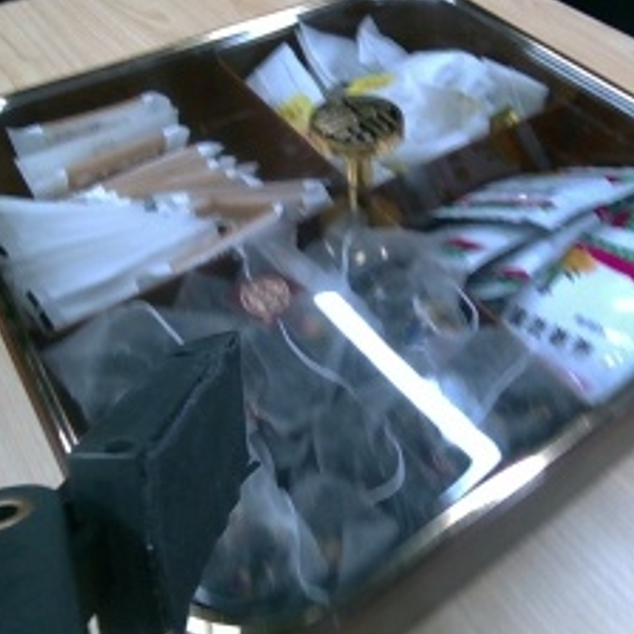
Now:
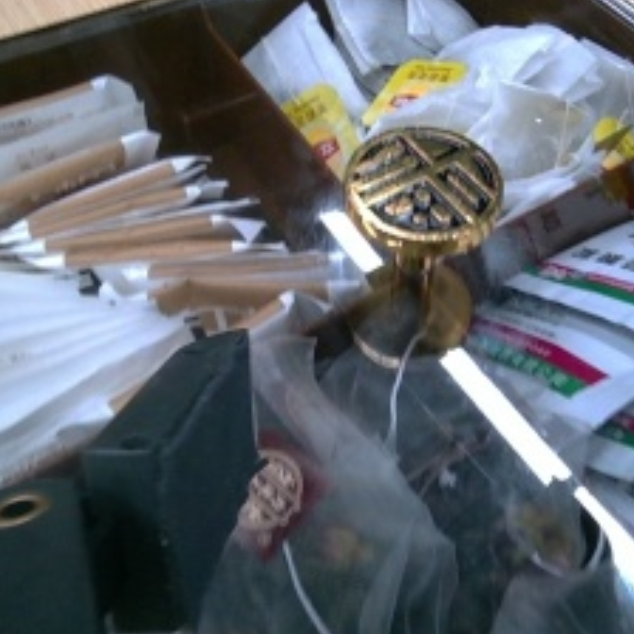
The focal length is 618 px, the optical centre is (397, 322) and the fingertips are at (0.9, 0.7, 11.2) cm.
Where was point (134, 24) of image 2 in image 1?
[170, 62]
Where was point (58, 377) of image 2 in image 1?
[132, 254]
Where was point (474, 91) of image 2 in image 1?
[401, 90]
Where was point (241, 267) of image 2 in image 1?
[248, 193]
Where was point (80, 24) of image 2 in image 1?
[133, 63]
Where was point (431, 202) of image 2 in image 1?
[362, 130]
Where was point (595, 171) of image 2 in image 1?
[485, 135]
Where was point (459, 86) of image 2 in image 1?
[391, 86]
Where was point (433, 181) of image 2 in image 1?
[363, 121]
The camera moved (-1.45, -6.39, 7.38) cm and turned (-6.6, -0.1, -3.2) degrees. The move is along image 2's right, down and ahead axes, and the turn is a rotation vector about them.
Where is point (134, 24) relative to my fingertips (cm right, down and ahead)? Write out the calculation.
Same point in image 1: (170, 62)
Lens distortion: small
With the camera's turn undone = (170, 62) rotated by (6.6, 0.1, 3.2) degrees = (176, -40)
Disparity in y = -40 − 24 = -64 px
Pixels from centre = -40 − 322 = -362 px
Depth = (focal length × move down − pixels from centre × move ahead) / disparity = (618 × (-6.39) − (-362) × 7.38) / (-64) = (-3949.02 − (-2671.56)) / (-64) = -1277.46 / (-64) = 20.0 cm
Right of the camera ≈ -8.6 cm
Down from the camera ≈ -9.8 cm
From the fingertips = (right, down, depth) − fingertips = (-8.6, -9.8, 20.0) − (0.9, 0.7, 11.2) = (-9.5, -10.5, 8.8) cm
Between the fingers? no
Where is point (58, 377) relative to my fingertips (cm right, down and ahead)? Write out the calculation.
Same point in image 1: (132, 254)
Lens distortion: small
With the camera's turn undone = (132, 254) rotated by (6.6, 0.1, 3.2) degrees = (134, 166)
Disparity in y = 166 − 377 = -211 px
Pixels from centre = 166 − 322 = -156 px
Depth = (focal length × move down − pixels from centre × move ahead) / disparity = (618 × (-6.39) − (-156) × 7.38) / (-211) = (-3949.02 − (-1151.28)) / (-211) = -2797.74 / (-211) = 13.3 cm
Right of the camera = (x − centre x) × depth / focal length = (58 − 397) × 13.3 / 618 = -7.3 cm
Down from the camera = (y − centre y) × depth / focal length = (377 − 322) × 13.3 / 618 = 1.2 cm
From the fingertips = (right, down, depth) − fingertips = (-7.3, 1.2, 13.3) − (0.9, 0.7, 11.2) = (-8.2, 0.5, 2.1) cm
Between the fingers? no
